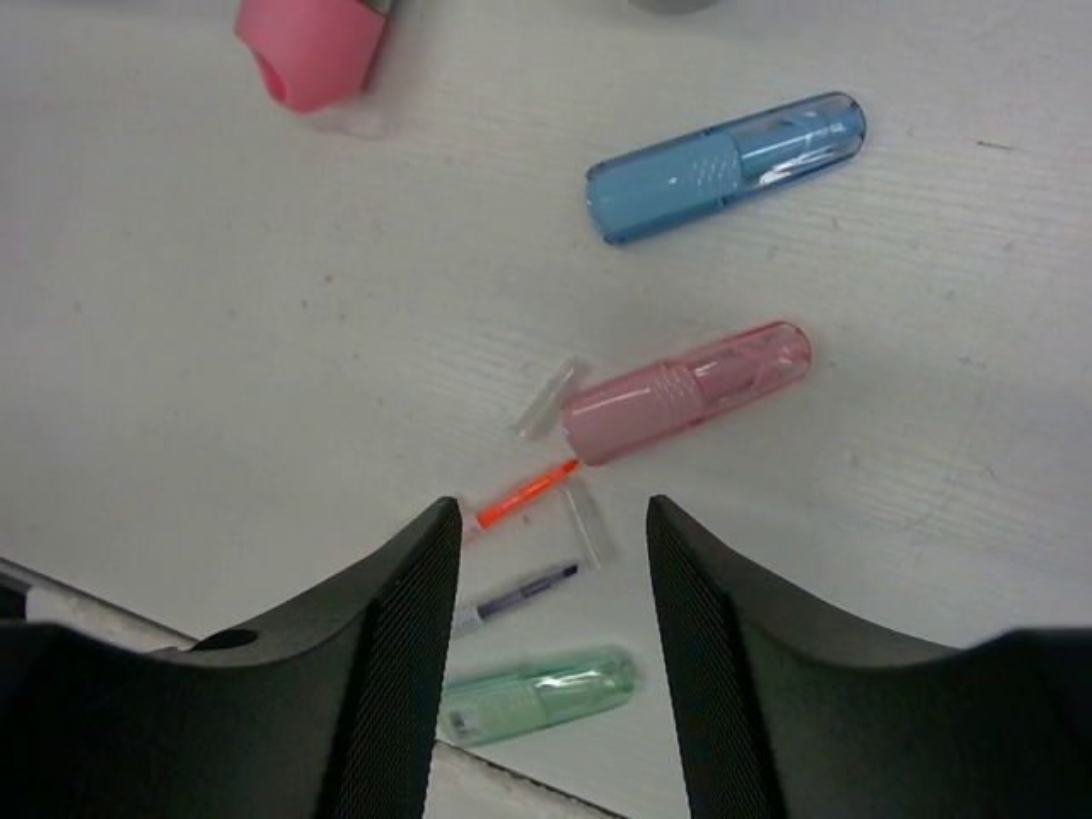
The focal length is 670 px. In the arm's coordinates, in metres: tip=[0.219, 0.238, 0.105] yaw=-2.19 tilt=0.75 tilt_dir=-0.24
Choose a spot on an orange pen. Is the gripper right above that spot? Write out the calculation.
Orange pen: at (521, 495)
Where the gripper would land: (635, 429)
Error right in the image ~ -0.044 m
Error up in the image ~ -0.029 m
Image right, in the arm's axes = (cos(yaw), sin(yaw)) = (cos(-2.19), sin(-2.19)) = (-0.580, -0.814)
Image up, in the arm's axes = (-sin(yaw), cos(yaw)) = (0.814, -0.580)
Move = error right * image right + error up * image up = -0.044 * (-0.580, -0.814) + (-0.029) * (0.814, -0.580) = (0.002, 0.053) m
New position = tip + move = (0.219, 0.238) + (0.002, 0.053) = (0.221, 0.291) m
Distance to move = sqrt(0.002**2 + 0.053**2) = 0.053 m
Lined up (within 0.02 m)? 0.053 >= 0.02, so no
